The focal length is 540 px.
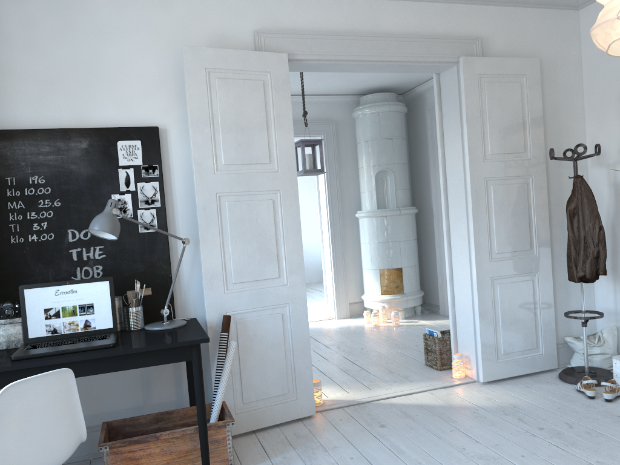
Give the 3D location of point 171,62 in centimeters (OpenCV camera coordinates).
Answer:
(-84, -109, 326)

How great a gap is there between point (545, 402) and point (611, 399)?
1.27 feet

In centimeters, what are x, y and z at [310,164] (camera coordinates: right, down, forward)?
(0, -71, 496)

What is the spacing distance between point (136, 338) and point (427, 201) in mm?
4816

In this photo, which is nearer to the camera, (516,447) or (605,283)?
(516,447)

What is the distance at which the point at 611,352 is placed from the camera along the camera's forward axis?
13.0 ft

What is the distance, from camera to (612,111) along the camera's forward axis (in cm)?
397

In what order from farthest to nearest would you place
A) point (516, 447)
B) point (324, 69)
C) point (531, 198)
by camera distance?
point (531, 198) > point (324, 69) > point (516, 447)

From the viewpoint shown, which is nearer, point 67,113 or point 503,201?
point 67,113

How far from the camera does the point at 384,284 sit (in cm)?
645

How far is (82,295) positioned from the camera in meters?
2.77

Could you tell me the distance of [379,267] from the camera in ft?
21.2

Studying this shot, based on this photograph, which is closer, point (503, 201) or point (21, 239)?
point (21, 239)

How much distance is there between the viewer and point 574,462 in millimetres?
2628

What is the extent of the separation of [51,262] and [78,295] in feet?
1.32

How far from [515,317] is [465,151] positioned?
50.0 inches

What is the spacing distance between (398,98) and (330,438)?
497 centimetres

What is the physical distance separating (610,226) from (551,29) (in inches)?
61.5

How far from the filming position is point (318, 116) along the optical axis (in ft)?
22.1

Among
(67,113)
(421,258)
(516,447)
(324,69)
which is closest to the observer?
(516,447)

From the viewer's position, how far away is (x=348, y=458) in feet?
9.41

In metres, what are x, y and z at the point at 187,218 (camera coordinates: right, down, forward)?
(-0.75, -0.14, 3.30)

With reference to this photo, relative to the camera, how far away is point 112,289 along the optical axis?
9.23 ft
